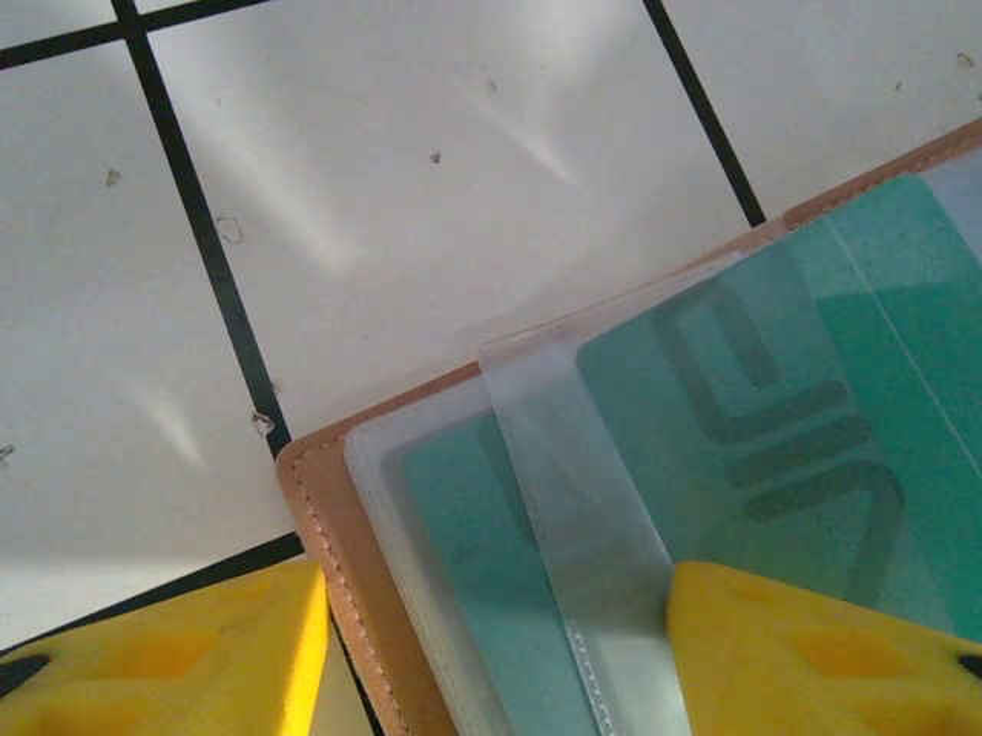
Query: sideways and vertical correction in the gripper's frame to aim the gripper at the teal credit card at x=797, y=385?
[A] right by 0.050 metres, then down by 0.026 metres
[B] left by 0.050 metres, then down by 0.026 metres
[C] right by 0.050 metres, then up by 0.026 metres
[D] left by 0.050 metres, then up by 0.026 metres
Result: C
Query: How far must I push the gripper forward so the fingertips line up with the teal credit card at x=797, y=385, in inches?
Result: 0.8 inches
